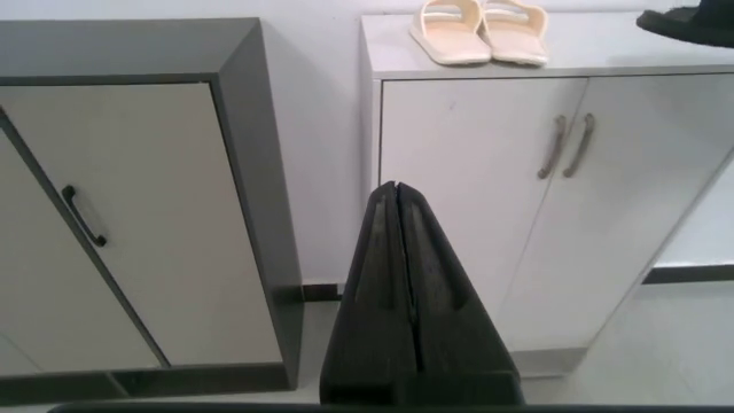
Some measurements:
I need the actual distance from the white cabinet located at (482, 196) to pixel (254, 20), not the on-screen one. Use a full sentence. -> Taking depth into account, the white cabinet located at (482, 196) and pixel (254, 20) are 44.8 centimetres apart.
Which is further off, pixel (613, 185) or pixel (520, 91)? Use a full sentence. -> In this photo, of pixel (613, 185) and pixel (520, 91), the more distant one is pixel (613, 185).
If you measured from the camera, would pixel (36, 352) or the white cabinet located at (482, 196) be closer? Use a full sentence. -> When pixel (36, 352) and the white cabinet located at (482, 196) are compared by distance to the camera, the closer is the white cabinet located at (482, 196).
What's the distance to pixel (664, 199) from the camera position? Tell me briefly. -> Measured from the camera, pixel (664, 199) is 55.2 centimetres away.
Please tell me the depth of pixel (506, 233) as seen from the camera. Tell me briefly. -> The distance between the lens and pixel (506, 233) is 56.4 centimetres.
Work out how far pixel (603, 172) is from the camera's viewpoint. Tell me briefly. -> The z-distance from the camera to pixel (603, 172) is 51.6 centimetres.
